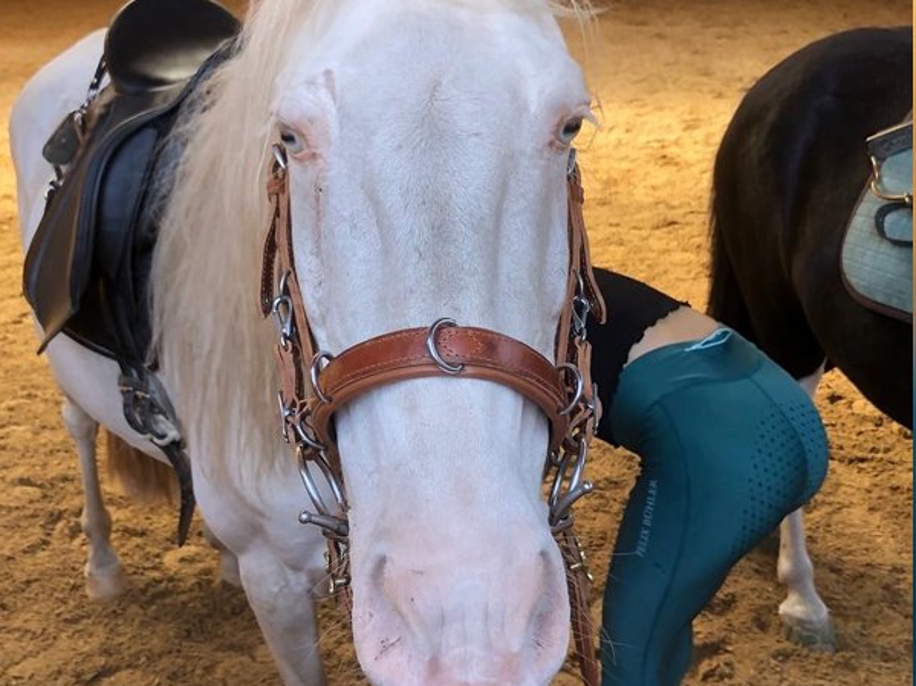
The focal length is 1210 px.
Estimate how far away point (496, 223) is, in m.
1.339
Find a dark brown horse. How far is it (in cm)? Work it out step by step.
Position in the image: (802, 242)
Opposite edges: (802, 639), (812, 45)
Apparent span = √((812 - 802)² + (639 - 45)²) = 594 px
True span ≈ 139.5 cm
Depth = focal length × true span / apparent span = 1210 × 139.5 / 594 = 284.2 cm
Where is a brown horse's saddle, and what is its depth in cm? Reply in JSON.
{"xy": [123, 199], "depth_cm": 207.6}
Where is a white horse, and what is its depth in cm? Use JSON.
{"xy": [378, 248], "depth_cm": 134.4}
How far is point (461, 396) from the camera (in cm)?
129.7
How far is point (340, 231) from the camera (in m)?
1.359
